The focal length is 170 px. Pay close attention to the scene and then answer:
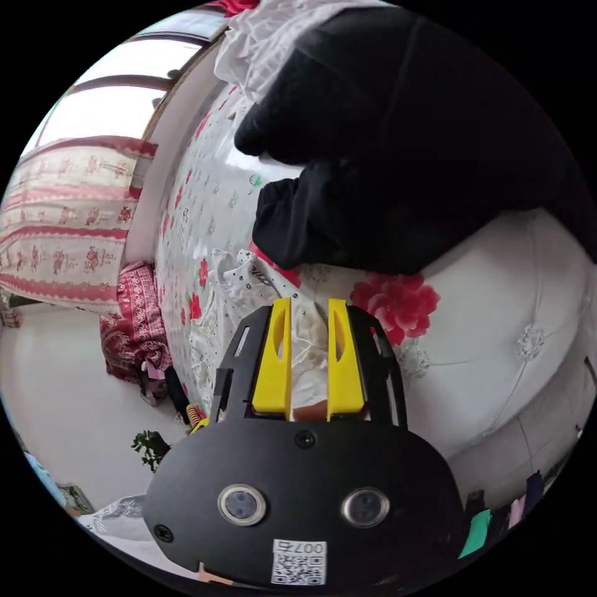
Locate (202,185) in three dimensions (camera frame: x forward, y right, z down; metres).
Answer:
(0.443, -0.320, -0.395)

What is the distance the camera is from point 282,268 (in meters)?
0.17

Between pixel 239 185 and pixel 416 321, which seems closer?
pixel 416 321

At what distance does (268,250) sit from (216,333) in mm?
264

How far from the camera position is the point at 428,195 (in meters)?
0.09

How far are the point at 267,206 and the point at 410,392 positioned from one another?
247 millimetres

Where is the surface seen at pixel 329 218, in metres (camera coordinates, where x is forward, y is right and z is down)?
(0.096, 0.018, -0.052)

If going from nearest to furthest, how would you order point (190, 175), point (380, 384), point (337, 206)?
point (380, 384) → point (337, 206) → point (190, 175)

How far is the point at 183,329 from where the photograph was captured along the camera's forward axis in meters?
0.61

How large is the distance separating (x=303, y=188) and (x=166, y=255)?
3.438 feet

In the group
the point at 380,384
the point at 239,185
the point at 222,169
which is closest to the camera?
the point at 380,384

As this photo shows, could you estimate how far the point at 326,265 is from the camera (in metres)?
0.18

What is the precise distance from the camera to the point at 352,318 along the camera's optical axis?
0.319 feet

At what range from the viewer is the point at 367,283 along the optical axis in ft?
0.49

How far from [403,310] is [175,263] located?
2.785 feet

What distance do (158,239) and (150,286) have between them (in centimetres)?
39.2

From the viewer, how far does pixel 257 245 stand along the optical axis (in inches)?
8.35

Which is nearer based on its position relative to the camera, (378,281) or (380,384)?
(380,384)

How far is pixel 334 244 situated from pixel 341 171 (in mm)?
57

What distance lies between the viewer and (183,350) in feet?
2.09

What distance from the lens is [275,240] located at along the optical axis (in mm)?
180

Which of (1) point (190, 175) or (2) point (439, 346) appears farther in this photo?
(1) point (190, 175)

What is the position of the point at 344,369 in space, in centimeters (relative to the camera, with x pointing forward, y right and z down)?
(7.2, 2.0, 2.8)
